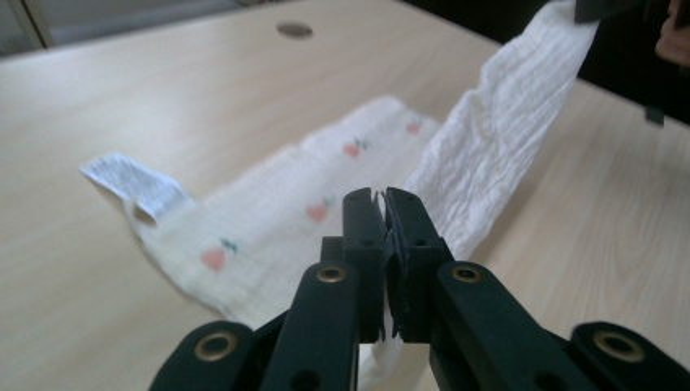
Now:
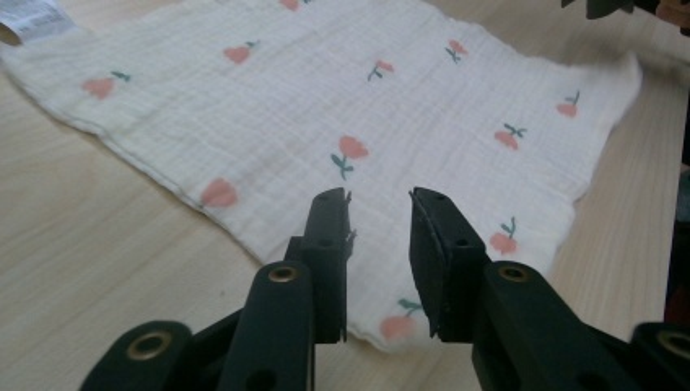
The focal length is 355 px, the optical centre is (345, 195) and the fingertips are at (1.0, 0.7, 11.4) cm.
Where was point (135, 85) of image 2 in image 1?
[242, 255]
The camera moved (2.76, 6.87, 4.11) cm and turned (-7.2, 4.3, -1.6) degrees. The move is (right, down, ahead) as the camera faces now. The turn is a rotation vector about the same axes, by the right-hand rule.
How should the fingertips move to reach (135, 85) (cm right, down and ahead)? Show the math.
Match in image 1: (242, 255)
Lens distortion: small
Without the rotation = (242, 255) rotated by (7.2, -4.3, 1.6) degrees = (213, 207)
Shift in y = 207 − 85 = 122 px
Pixels from centre = 207 − 195 = 12 px
Depth = (focal length × move down − pixels from centre × move ahead) ÷ shift = (355 × 6.87 − 12 × 4.11) ÷ 122 = (2438.85 − 49.32) ÷ 122 = 2389.53 ÷ 122 = 19.6 cm
Right of the camera ≈ -11.7 cm
Down from the camera ≈ -6.2 cm
From the fingertips = (right, down, depth) − fingertips = (-11.7, -6.2, 19.6) − (1.0, 0.7, 11.4) = (-12.7, -6.9, 8.2) cm
Would closing now pinch that exact spot? no
